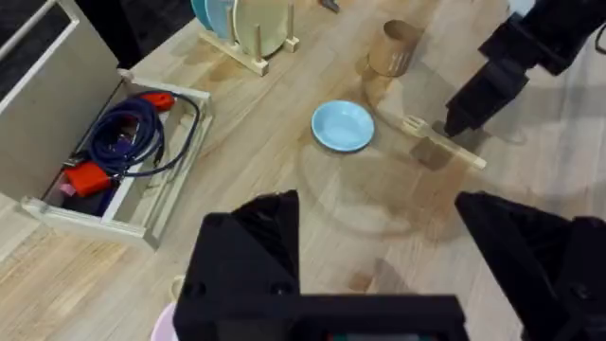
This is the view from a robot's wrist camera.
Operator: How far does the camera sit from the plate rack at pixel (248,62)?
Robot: 47.6 cm or so.
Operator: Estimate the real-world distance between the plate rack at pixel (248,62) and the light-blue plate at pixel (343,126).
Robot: Just about 16.1 cm.
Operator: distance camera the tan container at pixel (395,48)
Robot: 45.8 cm from the camera.
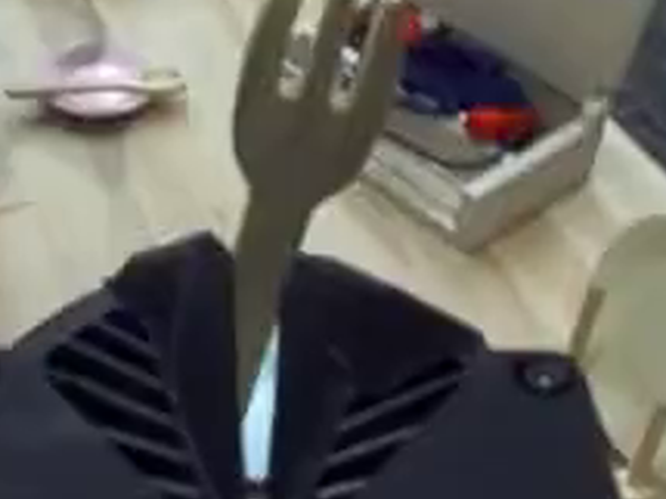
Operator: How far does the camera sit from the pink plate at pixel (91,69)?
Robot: 71.2 cm or so.
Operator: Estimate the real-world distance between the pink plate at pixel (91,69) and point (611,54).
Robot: Just about 31.7 cm.
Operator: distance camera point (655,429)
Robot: 47.4 cm from the camera.
